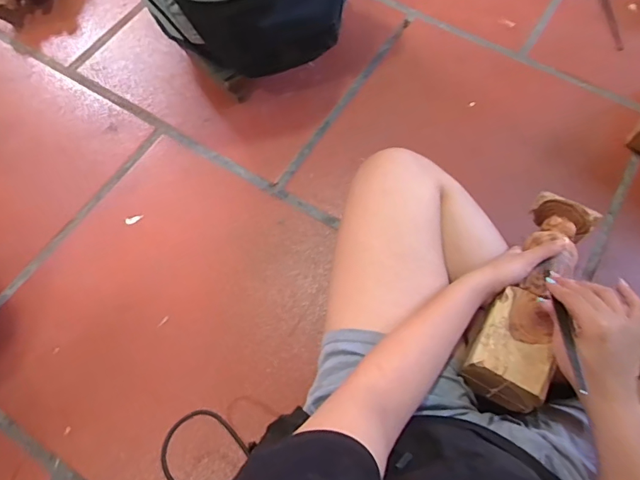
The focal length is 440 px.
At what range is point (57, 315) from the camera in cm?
69.7

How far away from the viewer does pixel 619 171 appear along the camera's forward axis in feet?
2.643

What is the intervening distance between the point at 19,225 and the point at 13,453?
0.367 m

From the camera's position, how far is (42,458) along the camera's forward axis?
0.621 metres

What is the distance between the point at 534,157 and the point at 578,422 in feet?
1.500

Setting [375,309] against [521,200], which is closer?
[375,309]

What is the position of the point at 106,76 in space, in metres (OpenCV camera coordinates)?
(-0.429, -0.330, 0.905)

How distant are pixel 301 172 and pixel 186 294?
288 millimetres

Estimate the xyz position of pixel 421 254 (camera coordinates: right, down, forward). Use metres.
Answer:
(0.131, 0.018, 0.565)

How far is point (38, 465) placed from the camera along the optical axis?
61.9cm

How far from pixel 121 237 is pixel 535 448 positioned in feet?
2.205

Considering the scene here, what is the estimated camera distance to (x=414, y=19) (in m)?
0.961

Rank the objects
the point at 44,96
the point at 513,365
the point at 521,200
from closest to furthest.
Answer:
1. the point at 513,365
2. the point at 521,200
3. the point at 44,96

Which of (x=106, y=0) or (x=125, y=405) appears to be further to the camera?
(x=106, y=0)

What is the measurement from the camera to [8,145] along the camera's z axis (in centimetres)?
84.4

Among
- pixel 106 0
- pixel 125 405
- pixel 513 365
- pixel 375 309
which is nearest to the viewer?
pixel 513 365

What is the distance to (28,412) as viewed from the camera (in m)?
0.643

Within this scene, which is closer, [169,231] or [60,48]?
[169,231]

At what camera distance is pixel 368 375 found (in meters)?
0.434

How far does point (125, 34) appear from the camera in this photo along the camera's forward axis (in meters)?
0.961

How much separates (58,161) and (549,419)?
0.902 meters

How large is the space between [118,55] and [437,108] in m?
0.663

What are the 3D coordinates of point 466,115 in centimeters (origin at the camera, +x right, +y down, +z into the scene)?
(27.9, -23.6, 83.2)
